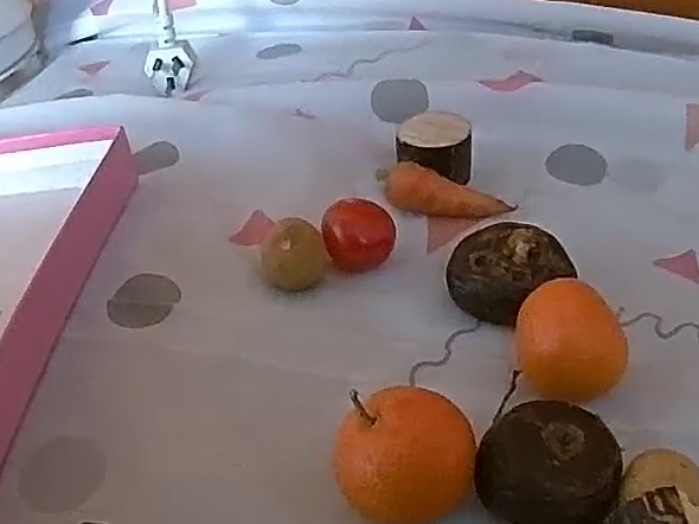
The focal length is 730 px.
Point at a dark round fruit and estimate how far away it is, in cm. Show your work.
Location: (549, 466)
Edges: (478, 451), (620, 487)
Size in the image = √((620 - 478)² + (487 - 451)²) = 146 px
Real size ≈ 4.1 cm
Depth = focal length · real size / size in the image = 730 · 4.1 / 146 = 20.5 cm
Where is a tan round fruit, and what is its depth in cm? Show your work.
Location: (294, 253)
Edges: (294, 218), (294, 293)
Size in the image = 293 - 218 = 75 px
Real size ≈ 2.9 cm
Depth = focal length · real size / size in the image = 730 · 2.9 / 75 = 28.2 cm
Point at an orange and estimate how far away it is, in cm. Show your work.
Location: (403, 454)
Edges: (332, 455), (475, 455)
Size in the image = 475 - 332 = 143 px
Real size ≈ 3.9 cm
Depth = focal length · real size / size in the image = 730 · 3.9 / 143 = 19.9 cm
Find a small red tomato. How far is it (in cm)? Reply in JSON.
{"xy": [359, 235], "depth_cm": 28.4}
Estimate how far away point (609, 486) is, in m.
0.195
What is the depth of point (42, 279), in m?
0.240
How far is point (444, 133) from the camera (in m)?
0.334
